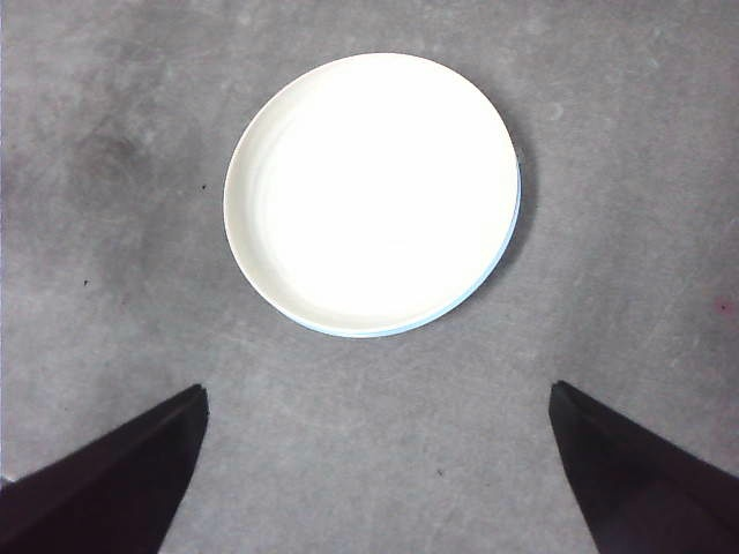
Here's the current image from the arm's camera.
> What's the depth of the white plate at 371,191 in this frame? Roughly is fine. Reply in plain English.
Approximately 15in.
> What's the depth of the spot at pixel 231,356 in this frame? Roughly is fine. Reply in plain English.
Approximately 15in.
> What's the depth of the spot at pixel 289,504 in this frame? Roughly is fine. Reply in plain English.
Approximately 13in.
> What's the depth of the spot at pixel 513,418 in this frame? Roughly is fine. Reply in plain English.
Approximately 12in.
